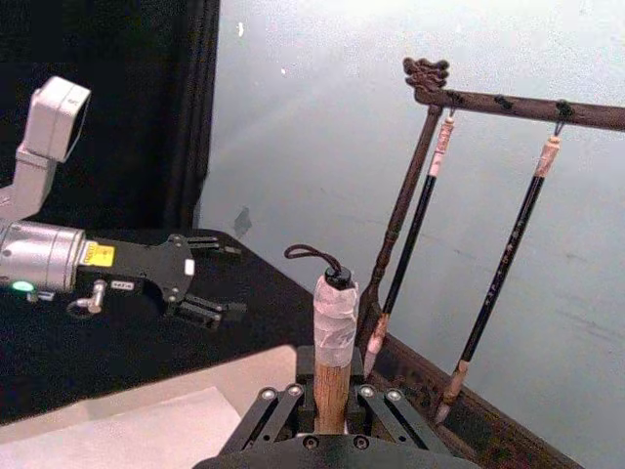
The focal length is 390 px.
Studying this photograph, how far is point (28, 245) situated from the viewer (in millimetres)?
307

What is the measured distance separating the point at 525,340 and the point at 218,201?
0.726m

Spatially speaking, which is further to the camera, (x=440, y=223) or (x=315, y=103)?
(x=315, y=103)

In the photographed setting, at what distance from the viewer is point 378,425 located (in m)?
0.118

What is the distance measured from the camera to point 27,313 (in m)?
0.462

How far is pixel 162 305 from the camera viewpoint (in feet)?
1.116

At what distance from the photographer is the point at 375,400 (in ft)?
0.417

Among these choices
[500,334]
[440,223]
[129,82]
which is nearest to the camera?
[500,334]

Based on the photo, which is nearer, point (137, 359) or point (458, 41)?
point (137, 359)

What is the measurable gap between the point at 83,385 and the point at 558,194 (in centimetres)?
52.5

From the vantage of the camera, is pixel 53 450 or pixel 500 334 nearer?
pixel 53 450

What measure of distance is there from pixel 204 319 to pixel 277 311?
0.889ft

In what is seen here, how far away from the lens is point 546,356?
0.423m

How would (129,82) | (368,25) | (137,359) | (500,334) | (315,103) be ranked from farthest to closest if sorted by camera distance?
(129,82)
(315,103)
(368,25)
(500,334)
(137,359)

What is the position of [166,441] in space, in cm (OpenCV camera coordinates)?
(-12.6, 18.1, 33.5)

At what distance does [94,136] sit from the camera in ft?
2.705

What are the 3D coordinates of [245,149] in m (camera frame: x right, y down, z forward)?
(-0.143, -0.190, 0.849)

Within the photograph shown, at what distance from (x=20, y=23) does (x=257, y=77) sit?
0.431m

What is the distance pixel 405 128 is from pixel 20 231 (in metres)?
0.464

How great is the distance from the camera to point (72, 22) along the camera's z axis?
742mm

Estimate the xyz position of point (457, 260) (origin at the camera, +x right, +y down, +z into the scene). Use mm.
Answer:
(190, 33, 496)

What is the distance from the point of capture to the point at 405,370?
1.194ft

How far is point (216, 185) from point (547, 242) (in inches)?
29.09
